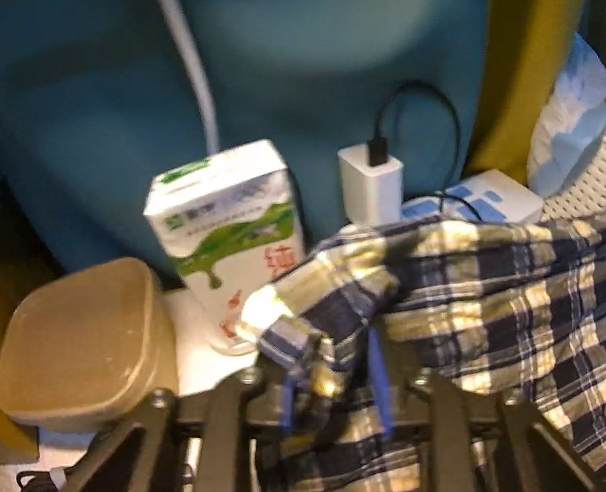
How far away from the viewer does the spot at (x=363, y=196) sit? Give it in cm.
18.9 centimeters.

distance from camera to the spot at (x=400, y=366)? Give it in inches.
3.4 inches.

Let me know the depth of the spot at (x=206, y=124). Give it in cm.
15.3 centimeters.

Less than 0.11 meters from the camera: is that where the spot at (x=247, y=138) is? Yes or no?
No.

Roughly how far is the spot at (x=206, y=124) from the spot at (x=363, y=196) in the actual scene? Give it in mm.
107 millimeters.

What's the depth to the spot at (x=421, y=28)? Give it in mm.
110 millimeters.

